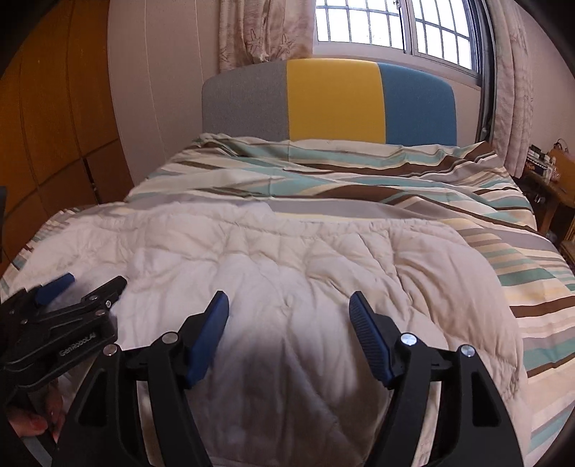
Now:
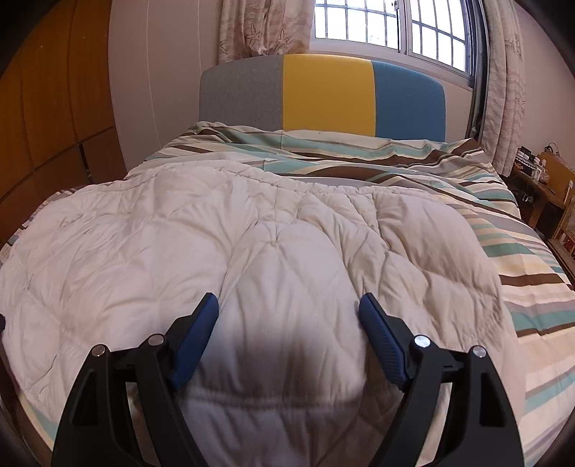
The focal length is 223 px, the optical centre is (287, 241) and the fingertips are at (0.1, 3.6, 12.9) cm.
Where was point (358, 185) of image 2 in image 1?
[372, 217]
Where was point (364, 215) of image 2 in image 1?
[380, 261]
